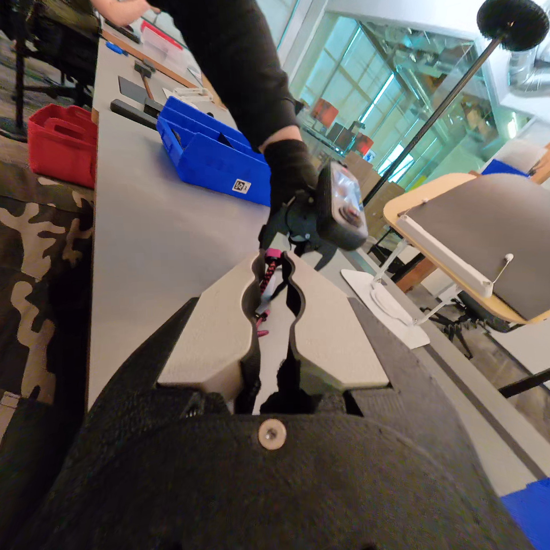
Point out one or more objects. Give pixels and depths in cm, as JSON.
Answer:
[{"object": "red basket", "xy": [62, 143], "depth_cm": 114.8}, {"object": "blue bin", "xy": [214, 160], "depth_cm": 46.0}]

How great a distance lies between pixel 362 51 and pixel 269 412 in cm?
660.0

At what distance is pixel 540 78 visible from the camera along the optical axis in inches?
100.85

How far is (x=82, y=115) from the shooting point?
4.333 feet

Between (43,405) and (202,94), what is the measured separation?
4.727ft

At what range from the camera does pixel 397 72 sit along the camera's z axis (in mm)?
4880

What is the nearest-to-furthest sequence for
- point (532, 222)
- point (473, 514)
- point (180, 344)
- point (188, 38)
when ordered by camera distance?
point (473, 514) < point (180, 344) < point (188, 38) < point (532, 222)

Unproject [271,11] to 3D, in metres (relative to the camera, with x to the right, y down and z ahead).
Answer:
(-0.066, -4.524, 3.959)

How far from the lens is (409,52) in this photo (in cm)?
418.6

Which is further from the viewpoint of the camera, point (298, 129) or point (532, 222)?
point (532, 222)

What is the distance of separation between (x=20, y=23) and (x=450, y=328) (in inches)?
155.32

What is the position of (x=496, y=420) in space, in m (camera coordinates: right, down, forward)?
(0.419, 0.275, 0.437)

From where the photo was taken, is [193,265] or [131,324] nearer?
[131,324]

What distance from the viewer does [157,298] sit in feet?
0.819

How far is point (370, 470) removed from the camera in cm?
4.4

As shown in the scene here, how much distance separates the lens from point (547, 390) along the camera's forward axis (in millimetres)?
3132

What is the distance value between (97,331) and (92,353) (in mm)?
21

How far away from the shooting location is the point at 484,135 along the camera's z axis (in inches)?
150.68
